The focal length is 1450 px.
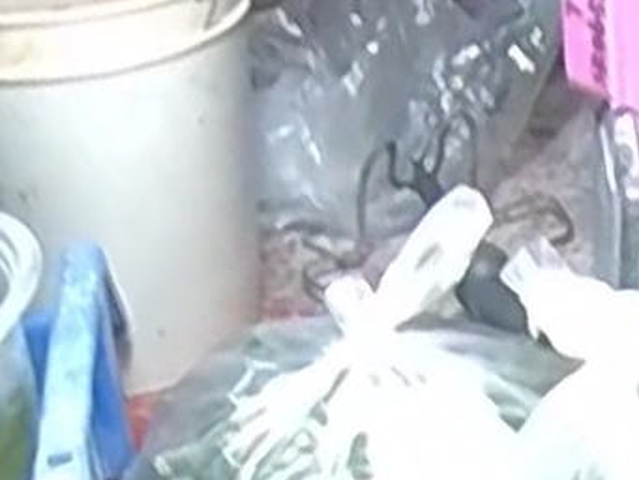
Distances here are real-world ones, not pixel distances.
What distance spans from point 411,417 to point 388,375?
0.54 inches

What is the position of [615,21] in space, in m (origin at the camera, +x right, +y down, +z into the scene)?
(0.091, -0.068, 0.446)

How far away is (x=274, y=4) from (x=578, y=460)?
0.347 meters

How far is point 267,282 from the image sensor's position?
1.827ft

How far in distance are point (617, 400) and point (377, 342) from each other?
0.337ft

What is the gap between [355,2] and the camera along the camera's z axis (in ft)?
1.888

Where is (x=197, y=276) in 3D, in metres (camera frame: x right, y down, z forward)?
(-0.040, 0.012, 0.495)

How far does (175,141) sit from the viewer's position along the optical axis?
18.30 inches

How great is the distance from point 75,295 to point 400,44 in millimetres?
217

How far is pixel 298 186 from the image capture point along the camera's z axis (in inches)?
22.77

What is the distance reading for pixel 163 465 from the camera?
39.4 cm

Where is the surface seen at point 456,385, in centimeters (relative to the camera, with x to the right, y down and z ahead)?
(3.7, 3.9, 39.1)

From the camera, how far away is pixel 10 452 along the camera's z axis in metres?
0.348

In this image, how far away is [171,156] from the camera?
0.467m

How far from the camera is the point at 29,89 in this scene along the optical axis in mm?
441

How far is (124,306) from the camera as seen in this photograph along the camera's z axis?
47.1cm

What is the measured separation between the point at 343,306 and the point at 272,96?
18.5 cm

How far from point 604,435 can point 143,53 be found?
0.205 meters
